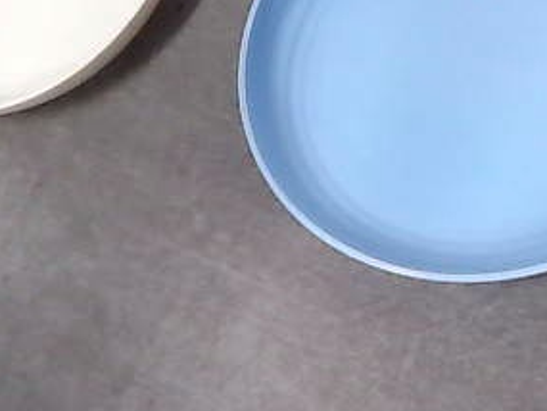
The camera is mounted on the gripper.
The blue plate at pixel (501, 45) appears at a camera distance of 362 millimeters.
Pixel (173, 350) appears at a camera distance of 367 millimeters.
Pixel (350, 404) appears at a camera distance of 333 millimeters.
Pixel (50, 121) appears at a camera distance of 435 millimeters.
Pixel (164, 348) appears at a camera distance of 369 millimeters.
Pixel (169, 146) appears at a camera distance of 405 millimeters.
